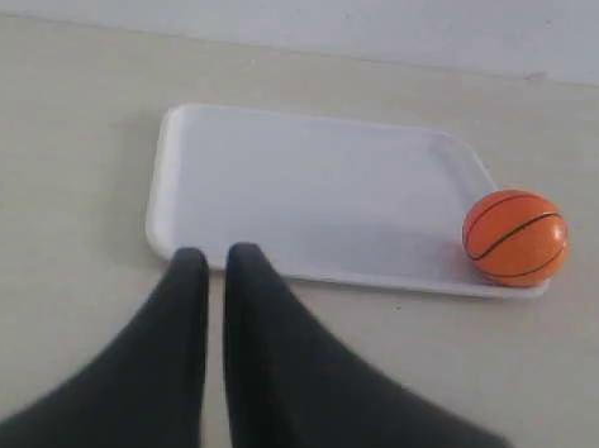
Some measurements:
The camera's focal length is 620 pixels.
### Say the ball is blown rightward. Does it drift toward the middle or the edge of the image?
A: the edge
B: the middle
A

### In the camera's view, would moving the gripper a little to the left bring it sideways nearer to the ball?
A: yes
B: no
B

